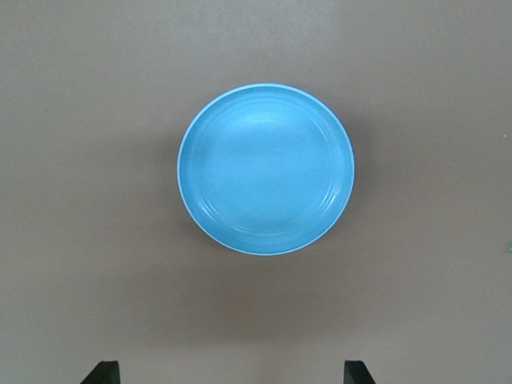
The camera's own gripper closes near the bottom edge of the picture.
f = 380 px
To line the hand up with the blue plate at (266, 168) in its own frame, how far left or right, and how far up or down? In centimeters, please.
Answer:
Go 2.0 cm right and 10.3 cm up.
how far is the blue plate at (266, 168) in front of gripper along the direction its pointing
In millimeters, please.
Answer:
285 mm forward.
